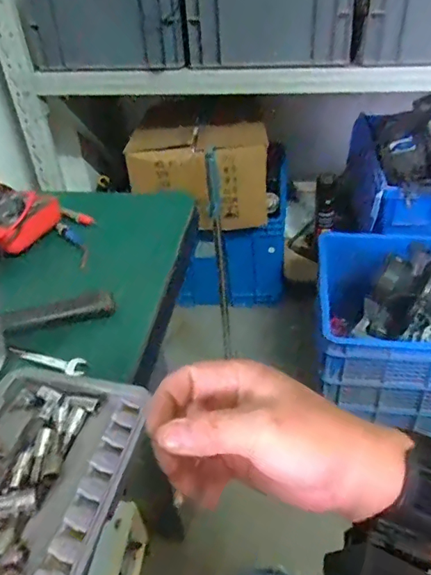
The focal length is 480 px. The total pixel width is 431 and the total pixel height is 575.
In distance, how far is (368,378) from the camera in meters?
1.138

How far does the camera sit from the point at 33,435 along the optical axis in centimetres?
35.0

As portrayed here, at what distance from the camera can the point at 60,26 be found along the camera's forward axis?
138.7 centimetres

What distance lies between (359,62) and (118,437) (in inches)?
46.76

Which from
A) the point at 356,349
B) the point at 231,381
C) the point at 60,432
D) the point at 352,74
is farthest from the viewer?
the point at 352,74

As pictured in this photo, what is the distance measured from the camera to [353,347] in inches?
42.67

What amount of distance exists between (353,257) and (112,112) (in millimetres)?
969

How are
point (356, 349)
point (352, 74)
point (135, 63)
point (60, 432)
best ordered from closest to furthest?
point (60, 432)
point (356, 349)
point (352, 74)
point (135, 63)

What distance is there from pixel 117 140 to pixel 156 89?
14.32 inches

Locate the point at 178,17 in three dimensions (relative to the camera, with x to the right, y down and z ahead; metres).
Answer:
(-0.095, -0.687, 1.209)

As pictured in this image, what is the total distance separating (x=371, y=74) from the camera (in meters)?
1.209

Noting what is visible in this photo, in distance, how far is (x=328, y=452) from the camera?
0.825ft

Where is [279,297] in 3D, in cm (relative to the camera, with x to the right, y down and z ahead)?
(21.9, 3.3, 165.1)

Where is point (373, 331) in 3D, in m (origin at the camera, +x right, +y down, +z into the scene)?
(0.403, 0.113, 1.237)

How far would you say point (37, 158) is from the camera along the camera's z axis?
149.5 centimetres

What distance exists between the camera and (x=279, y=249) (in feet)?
5.058

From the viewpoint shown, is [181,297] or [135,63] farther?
[181,297]

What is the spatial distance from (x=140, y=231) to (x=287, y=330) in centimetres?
116.1

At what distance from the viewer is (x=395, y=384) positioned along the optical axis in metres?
1.141

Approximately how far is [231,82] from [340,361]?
0.816m

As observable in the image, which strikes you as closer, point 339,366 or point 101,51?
point 339,366

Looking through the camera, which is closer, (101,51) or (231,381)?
(231,381)

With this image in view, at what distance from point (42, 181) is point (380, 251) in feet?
3.522
